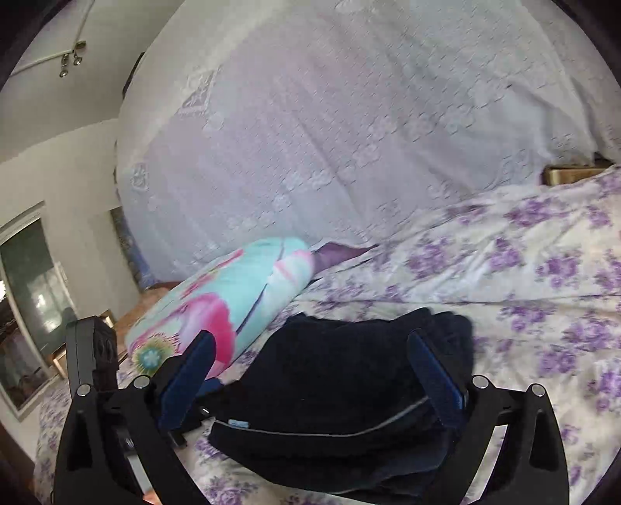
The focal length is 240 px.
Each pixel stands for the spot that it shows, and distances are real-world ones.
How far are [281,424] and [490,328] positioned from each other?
0.223m

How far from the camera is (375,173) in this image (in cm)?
36.4

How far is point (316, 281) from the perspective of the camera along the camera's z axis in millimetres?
491

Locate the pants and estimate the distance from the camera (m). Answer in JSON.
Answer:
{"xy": [342, 392], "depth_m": 0.194}

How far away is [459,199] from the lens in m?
0.281

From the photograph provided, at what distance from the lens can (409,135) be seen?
29.2cm

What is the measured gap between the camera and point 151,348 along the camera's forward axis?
280 millimetres

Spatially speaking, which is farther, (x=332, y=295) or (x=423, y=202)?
(x=332, y=295)

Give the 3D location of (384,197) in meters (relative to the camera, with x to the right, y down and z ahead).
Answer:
(0.120, -0.112, 0.375)

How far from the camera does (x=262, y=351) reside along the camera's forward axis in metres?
0.295

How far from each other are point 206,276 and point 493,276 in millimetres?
501

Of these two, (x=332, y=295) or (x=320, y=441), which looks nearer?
(x=320, y=441)

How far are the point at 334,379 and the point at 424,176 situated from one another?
11.72 inches

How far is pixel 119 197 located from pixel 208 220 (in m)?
0.693

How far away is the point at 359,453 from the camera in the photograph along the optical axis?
13.5 centimetres

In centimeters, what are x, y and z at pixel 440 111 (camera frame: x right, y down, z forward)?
(17.3, -20.8, 24.0)

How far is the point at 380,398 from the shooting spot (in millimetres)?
167

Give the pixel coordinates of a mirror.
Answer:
[27, 295]

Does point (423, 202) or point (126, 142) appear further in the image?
point (126, 142)
